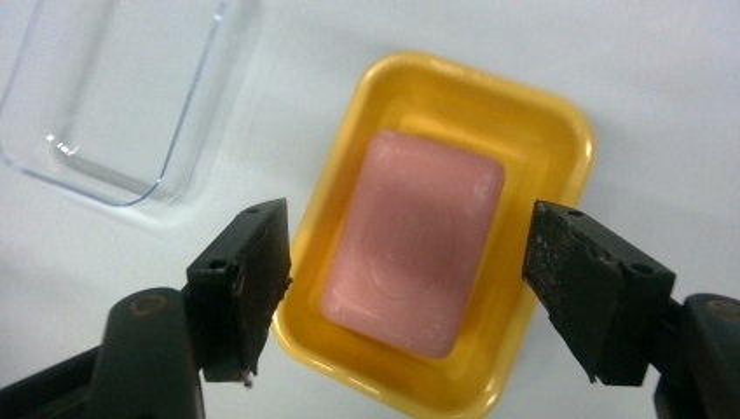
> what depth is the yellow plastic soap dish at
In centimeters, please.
Around 16.1 cm.
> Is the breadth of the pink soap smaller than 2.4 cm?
No
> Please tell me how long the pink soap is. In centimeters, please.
About 7.6 cm.
